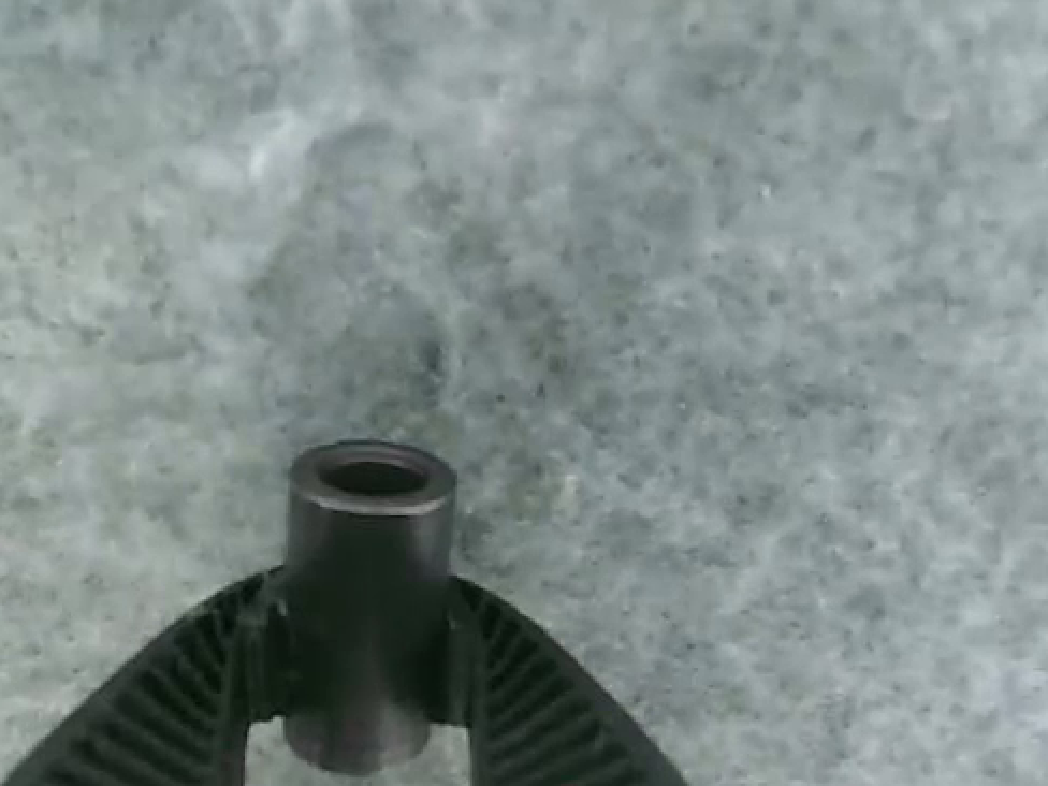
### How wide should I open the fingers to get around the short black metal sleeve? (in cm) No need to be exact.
about 2 centimeters

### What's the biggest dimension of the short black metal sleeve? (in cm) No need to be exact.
about 4 centimeters

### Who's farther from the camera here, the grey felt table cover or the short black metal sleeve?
the grey felt table cover

